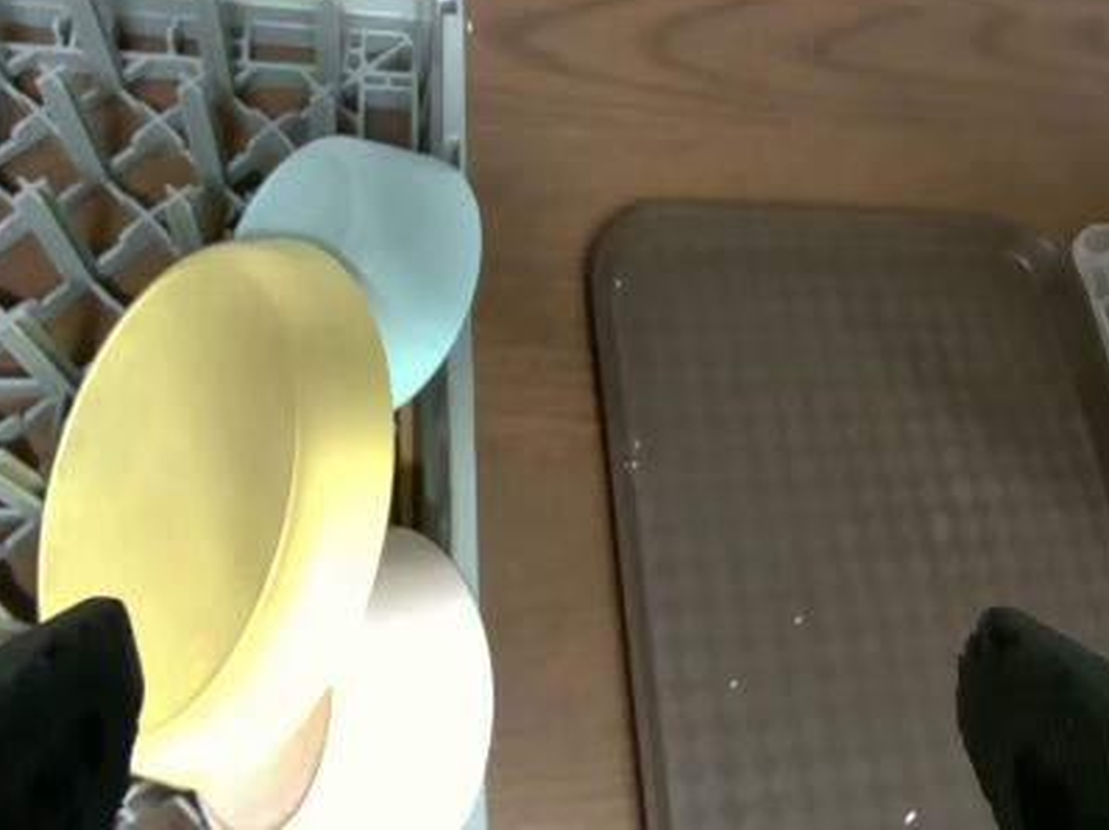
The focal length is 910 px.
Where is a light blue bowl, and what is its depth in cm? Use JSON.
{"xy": [374, 201], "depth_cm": 33.3}
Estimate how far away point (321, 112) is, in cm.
46.0
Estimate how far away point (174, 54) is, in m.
0.459
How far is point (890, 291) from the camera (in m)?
0.513
